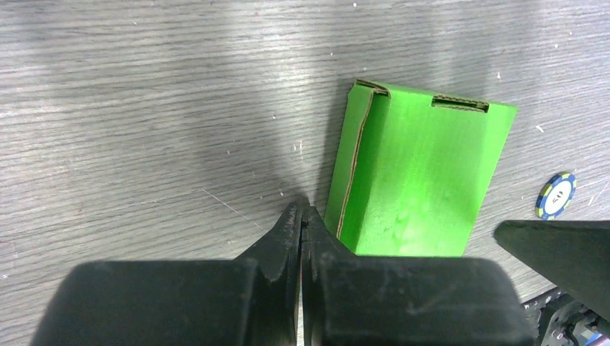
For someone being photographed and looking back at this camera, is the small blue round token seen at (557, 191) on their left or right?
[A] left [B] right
[A] left
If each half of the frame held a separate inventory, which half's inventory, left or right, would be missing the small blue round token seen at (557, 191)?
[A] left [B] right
[A] left
